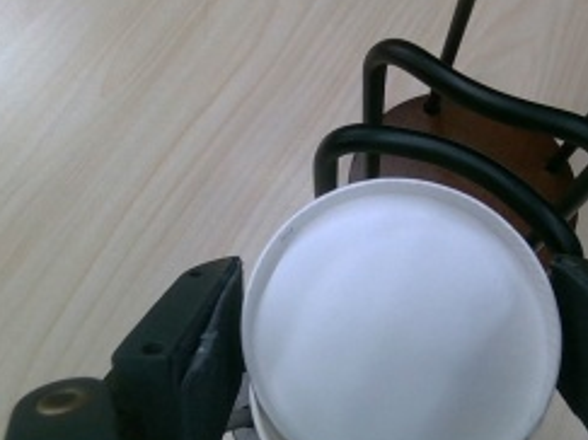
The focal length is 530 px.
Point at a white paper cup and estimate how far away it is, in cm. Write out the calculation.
Location: (400, 322)
Edges: (243, 338), (557, 338)
Apparent span = 557 - 243 = 314 px
True span: about 4.8 cm
Distance from the camera = focal length * true span / apparent span = 530 * 4.8 / 314 = 8.1 cm
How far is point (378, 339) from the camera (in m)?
0.08
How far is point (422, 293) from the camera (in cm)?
8.3
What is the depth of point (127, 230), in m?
0.24
